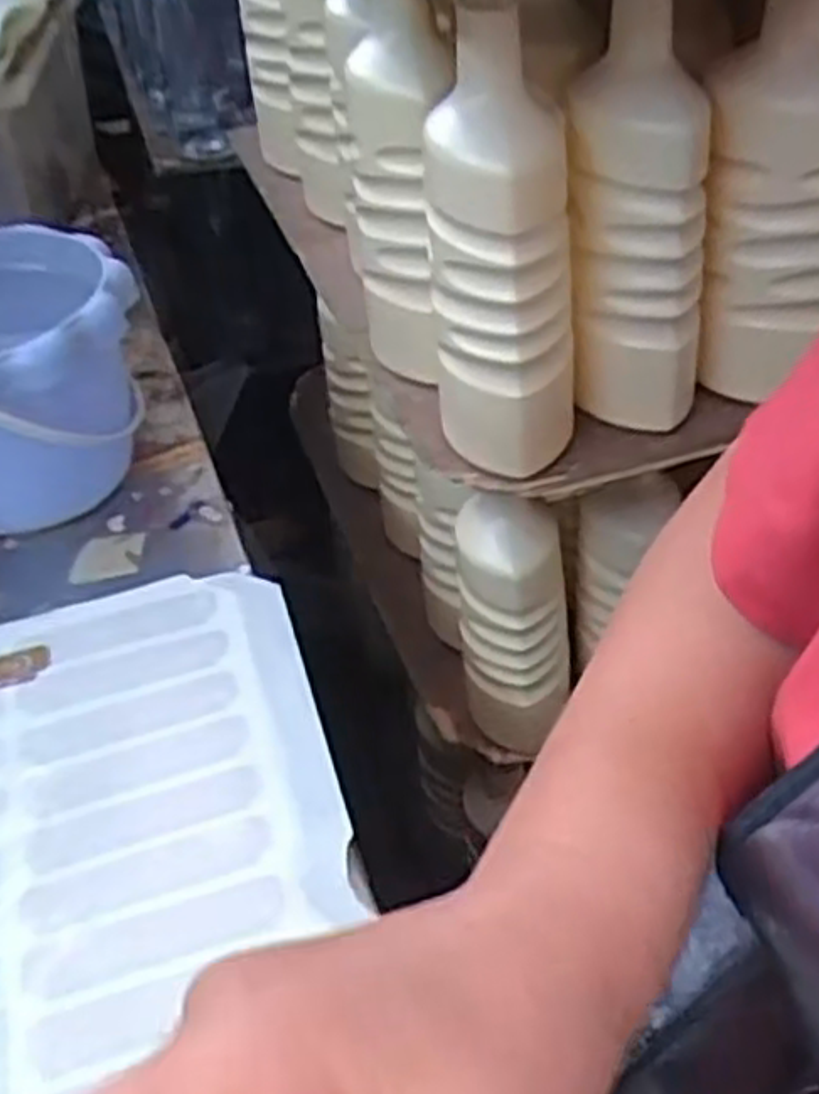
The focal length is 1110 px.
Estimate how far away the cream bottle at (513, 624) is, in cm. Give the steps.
Edge pixels: (508, 495), (524, 757)
True size ≈ 18.1 cm
Apparent size = √((524 − 508)² + (757 − 495)²) = 262 px
Distance = focal length × true size ÷ apparent size = 1110 × 18.1 ÷ 262 = 76.7 cm
